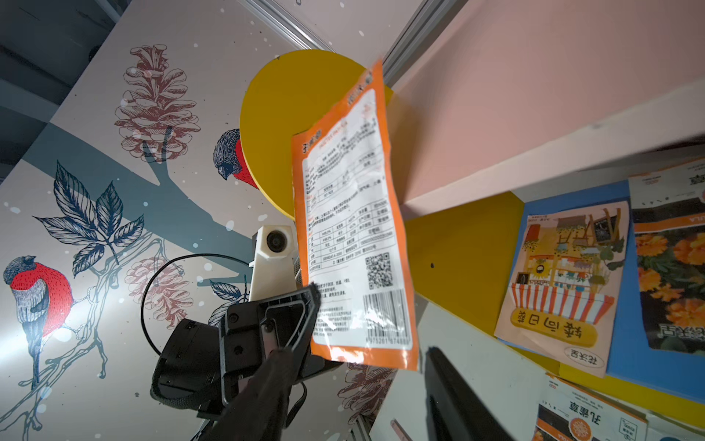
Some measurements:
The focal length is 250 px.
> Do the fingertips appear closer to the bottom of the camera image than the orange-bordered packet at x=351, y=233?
Yes.
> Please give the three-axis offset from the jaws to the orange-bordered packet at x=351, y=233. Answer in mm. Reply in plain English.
Estimate: 3 millimeters left, 11 millimeters up and 72 millimeters forward.
